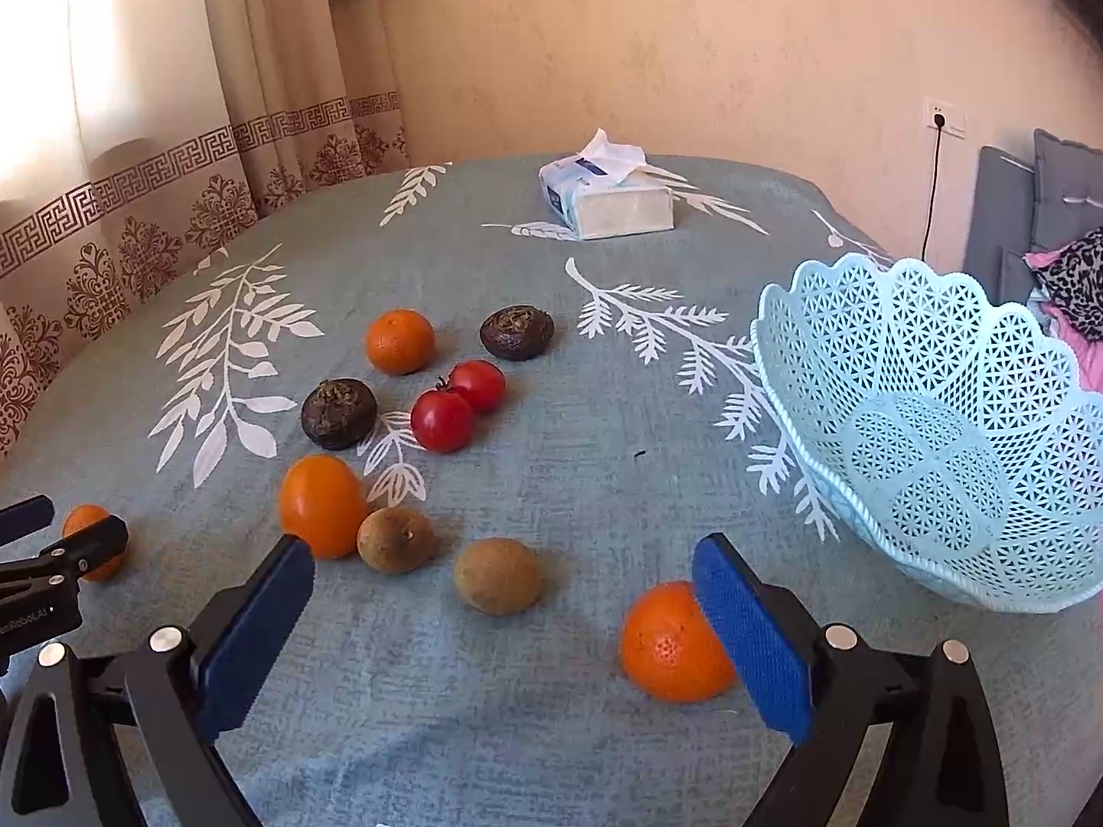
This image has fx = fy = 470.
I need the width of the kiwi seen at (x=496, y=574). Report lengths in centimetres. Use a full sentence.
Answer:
A gripper closing on the kiwi seen at (x=496, y=574) needs an opening of about 2.8 cm.
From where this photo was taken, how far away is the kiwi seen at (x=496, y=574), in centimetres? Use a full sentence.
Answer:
Relative to the camera, the kiwi seen at (x=496, y=574) sits at a depth of 14.4 cm.
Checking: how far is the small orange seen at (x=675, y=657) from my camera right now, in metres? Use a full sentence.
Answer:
The small orange seen at (x=675, y=657) is at a depth of 0.110 m.
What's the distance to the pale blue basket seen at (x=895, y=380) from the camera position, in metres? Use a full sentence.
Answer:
The distance from the camera to the pale blue basket seen at (x=895, y=380) is 0.193 m.
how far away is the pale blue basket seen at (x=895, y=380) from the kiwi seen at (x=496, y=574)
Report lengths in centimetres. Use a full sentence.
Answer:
As the crow flies, the kiwi seen at (x=496, y=574) to the pale blue basket seen at (x=895, y=380) is 23.9 cm.
